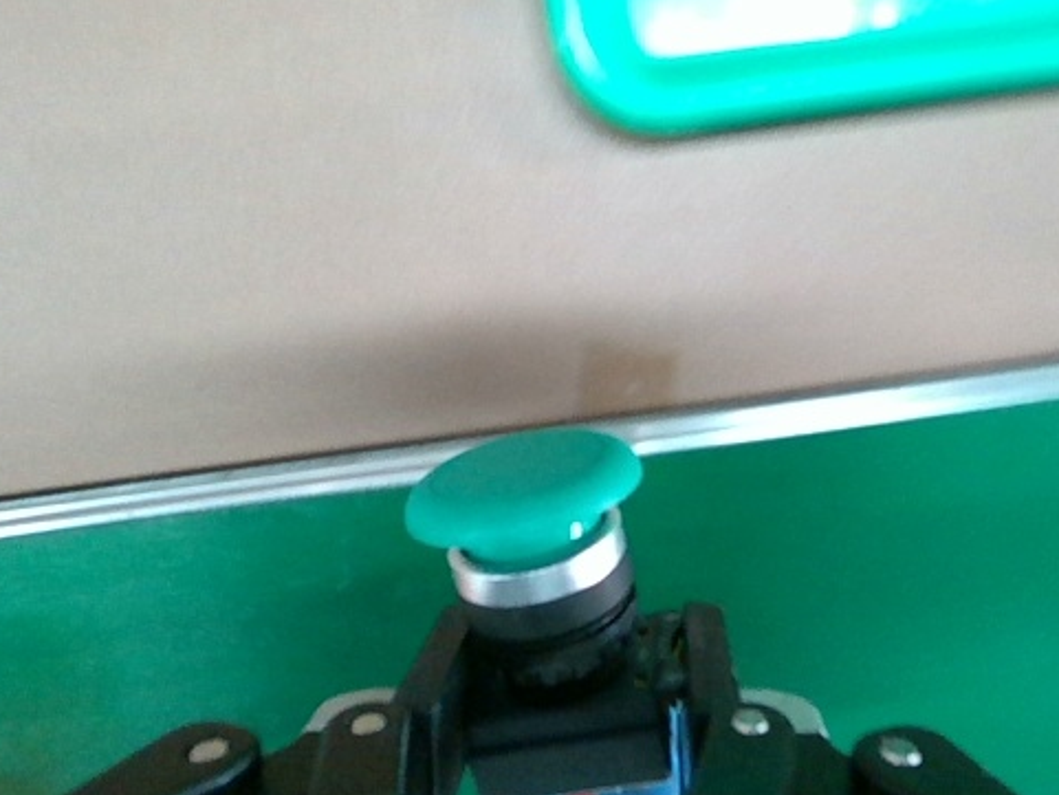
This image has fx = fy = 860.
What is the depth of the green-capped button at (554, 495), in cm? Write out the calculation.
True span ~ 3.8 cm
Endpoints: (405, 520), (640, 481)
Apparent span = sqrt((640 - 405)**2 + (520 - 481)**2) = 238 px
Depth = focal length * true span / apparent span = 860 * 3.8 / 238 = 13.7 cm
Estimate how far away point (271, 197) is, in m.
0.25
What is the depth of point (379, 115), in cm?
24.9
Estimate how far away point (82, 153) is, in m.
0.25
